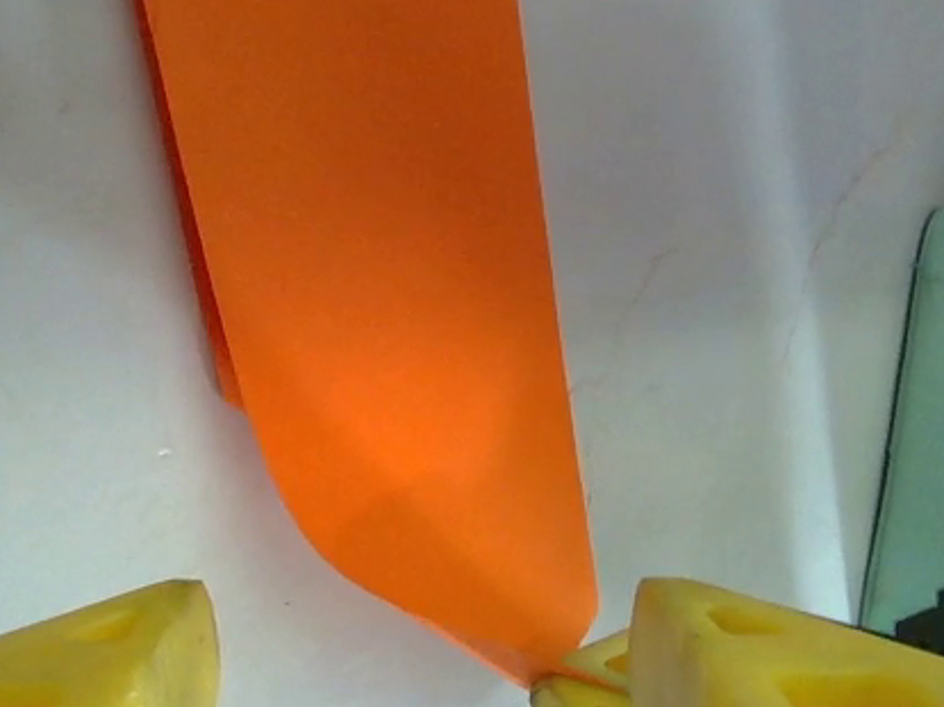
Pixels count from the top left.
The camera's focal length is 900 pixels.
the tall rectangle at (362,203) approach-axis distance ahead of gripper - 11.4 centimeters
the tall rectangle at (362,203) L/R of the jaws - Left
